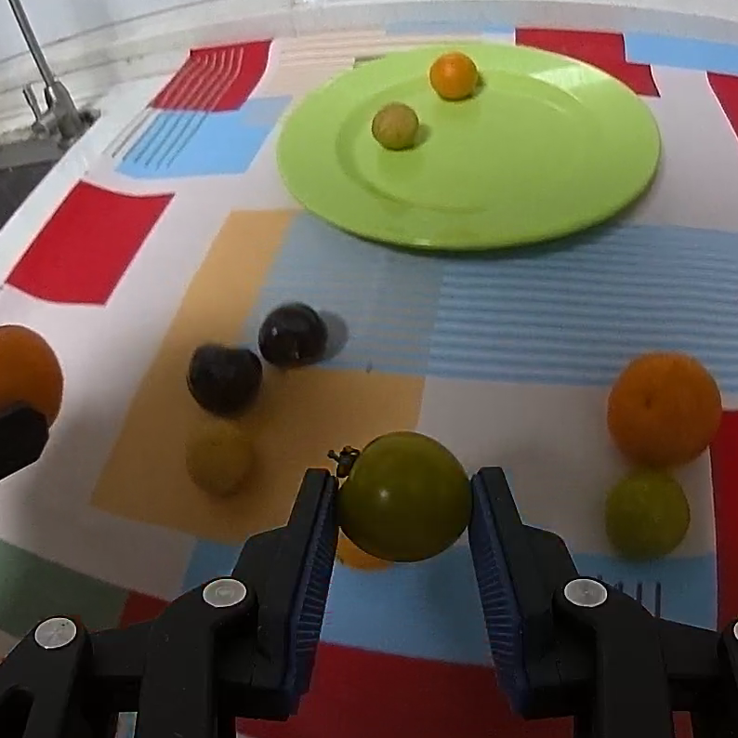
Measured from the camera, the tap at <60, 121> is 44 centimetres away.
The green tomato at <406, 494> has a width of 3 centimetres.
The tap at <60, 121> and the lime-green plate at <551, 146> are 44 centimetres apart.
